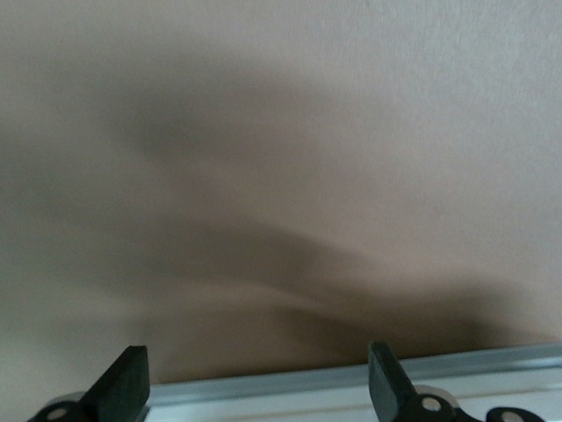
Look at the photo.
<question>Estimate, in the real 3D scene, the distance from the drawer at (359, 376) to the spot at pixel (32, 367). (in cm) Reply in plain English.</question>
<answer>~22.7 cm</answer>
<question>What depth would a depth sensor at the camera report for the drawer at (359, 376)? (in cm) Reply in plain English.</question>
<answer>Roughly 22.3 cm.</answer>
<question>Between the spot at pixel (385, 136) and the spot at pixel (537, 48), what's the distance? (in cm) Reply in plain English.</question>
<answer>Roughly 7.1 cm in a straight line.</answer>
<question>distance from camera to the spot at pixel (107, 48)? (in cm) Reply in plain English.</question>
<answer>Somewhere near 17.4 cm.</answer>
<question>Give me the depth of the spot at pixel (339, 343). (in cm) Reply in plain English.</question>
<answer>The camera is 22.8 cm from the spot at pixel (339, 343).</answer>
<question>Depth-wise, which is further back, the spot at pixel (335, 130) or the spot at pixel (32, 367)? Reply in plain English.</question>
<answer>The spot at pixel (32, 367) is deeper.</answer>
